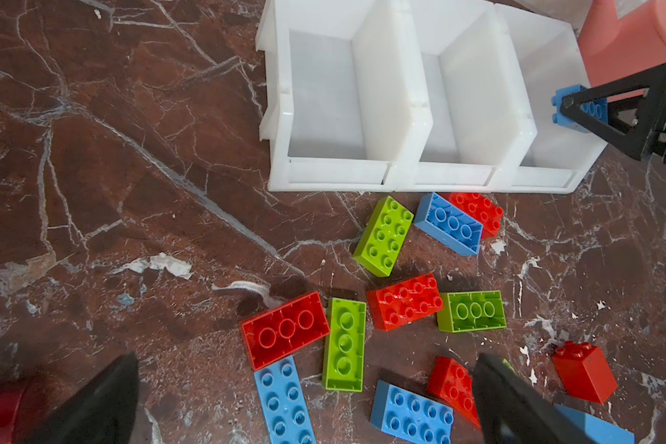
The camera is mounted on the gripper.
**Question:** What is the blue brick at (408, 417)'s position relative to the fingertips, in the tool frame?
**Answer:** Right 8.6 cm, down 19.3 cm, forward 10.2 cm.

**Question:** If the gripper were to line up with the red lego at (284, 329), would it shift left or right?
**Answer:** Left.

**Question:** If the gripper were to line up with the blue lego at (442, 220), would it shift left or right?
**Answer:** Right.

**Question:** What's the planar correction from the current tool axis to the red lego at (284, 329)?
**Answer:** Left 1.3 cm, down 12.4 cm.

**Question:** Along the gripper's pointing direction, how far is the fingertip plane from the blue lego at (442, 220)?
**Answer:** 22.1 cm.

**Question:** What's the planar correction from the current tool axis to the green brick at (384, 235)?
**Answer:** Right 7.6 cm, down 8.8 cm.

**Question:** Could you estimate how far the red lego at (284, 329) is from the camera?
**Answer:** 26.1 cm.

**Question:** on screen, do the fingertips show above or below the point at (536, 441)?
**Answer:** Above.

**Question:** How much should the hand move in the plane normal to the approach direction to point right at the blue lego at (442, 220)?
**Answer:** Right 14.0 cm, down 9.4 cm.

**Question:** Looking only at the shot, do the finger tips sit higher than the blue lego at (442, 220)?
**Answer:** No.

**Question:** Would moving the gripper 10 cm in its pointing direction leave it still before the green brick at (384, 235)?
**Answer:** Yes.

